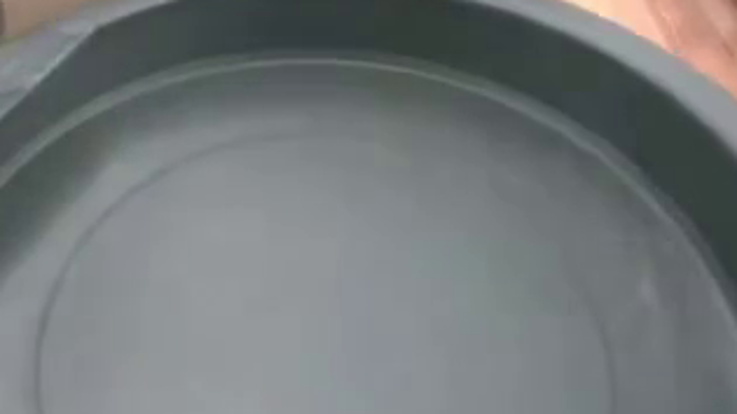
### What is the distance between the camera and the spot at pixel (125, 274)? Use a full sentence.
In this image, the depth of the spot at pixel (125, 274) is roughly 2.9 in.

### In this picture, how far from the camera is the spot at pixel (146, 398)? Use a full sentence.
The spot at pixel (146, 398) is at a depth of 2.6 in.

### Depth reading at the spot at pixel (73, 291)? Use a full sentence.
In this image, the depth of the spot at pixel (73, 291) is roughly 2.8 in.

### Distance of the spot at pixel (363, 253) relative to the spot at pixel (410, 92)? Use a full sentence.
The spot at pixel (363, 253) lies at a distance from the spot at pixel (410, 92) of about 0.7 in.

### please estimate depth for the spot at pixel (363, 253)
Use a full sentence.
In camera coordinates, the spot at pixel (363, 253) has a depth of 3.1 in.

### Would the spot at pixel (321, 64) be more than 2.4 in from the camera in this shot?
Yes

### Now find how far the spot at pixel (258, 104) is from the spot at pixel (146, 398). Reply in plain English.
Straight-line distance, the spot at pixel (146, 398) to the spot at pixel (258, 104): 1.4 in.

